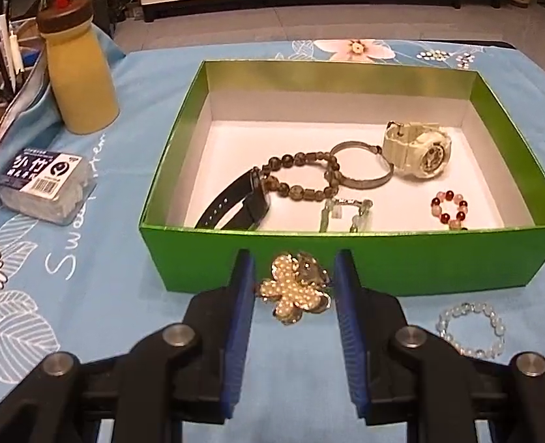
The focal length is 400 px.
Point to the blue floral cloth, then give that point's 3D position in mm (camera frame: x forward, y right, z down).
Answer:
(64,319), at (260, -151, 77)

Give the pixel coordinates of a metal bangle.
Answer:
(361, 165)

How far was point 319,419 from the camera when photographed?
21.9cm

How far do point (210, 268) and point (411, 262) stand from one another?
0.12 meters

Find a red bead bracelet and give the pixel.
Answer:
(449, 208)

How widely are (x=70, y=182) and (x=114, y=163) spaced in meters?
0.06

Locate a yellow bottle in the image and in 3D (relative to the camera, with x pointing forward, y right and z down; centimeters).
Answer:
(81, 71), at (35.6, -19.8, -14.5)

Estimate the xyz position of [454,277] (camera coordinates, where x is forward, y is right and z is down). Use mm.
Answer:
(251, 122, 42)

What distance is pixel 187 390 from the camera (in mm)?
74

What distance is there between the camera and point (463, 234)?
21.4 centimetres

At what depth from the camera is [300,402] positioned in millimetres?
227

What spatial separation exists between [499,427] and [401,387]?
0.02 metres

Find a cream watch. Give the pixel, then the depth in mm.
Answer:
(417, 148), 319 mm

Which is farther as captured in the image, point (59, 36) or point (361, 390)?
point (59, 36)

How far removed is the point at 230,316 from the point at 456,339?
211mm

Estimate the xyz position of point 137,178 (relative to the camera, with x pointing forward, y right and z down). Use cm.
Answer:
(35.4, -12.5, -3.7)

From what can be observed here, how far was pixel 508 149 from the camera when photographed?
0.29 metres

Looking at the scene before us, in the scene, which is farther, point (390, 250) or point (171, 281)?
point (171, 281)

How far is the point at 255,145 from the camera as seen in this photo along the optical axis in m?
0.38

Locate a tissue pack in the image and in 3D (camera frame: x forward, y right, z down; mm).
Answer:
(45, 184), at (306, -196, -25)

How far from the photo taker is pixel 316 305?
123 mm

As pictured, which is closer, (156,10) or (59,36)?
(59,36)

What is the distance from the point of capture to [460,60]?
19.89 inches
